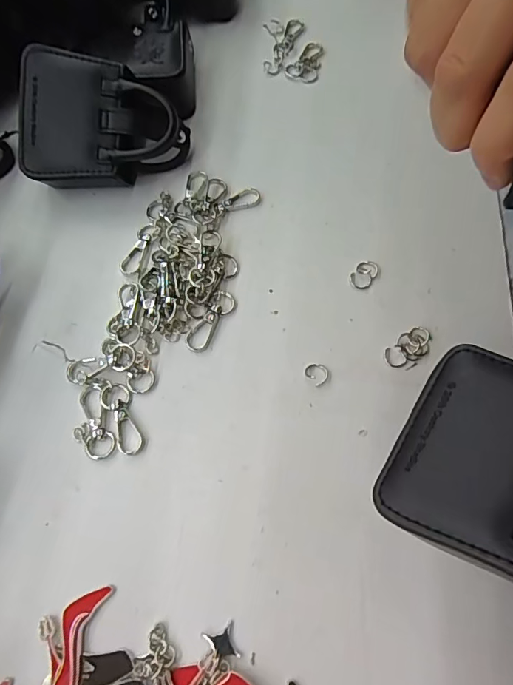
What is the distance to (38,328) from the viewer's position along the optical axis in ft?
0.879

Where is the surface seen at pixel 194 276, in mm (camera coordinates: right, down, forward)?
(-36, -39, 266)

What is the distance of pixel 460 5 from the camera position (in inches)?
5.43

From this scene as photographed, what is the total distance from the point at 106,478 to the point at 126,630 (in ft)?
0.225

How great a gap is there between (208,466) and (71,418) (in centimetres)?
8.0

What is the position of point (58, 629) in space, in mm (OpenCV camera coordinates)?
(-89, 129, 205)

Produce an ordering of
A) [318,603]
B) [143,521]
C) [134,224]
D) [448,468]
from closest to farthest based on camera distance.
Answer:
1. [448,468]
2. [318,603]
3. [143,521]
4. [134,224]

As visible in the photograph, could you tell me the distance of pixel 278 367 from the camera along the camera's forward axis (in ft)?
0.823

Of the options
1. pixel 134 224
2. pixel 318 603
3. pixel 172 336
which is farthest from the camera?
pixel 134 224

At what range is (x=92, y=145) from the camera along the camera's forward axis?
275 mm

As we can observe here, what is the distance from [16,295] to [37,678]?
200 millimetres

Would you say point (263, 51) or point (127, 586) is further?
point (263, 51)

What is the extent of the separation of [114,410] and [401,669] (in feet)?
0.580

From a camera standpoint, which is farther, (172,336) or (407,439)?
(172,336)

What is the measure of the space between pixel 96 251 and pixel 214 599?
20.9 cm

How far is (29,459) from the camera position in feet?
0.778

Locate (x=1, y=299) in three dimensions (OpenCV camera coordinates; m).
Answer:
(-0.157, -0.026, 0.280)

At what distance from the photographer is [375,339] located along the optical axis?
25.3 centimetres

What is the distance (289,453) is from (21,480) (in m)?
0.138

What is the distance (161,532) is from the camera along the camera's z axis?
0.728ft

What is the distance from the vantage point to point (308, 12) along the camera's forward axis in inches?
14.19

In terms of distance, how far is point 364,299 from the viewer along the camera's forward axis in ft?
0.864

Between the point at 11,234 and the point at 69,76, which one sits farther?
the point at 11,234
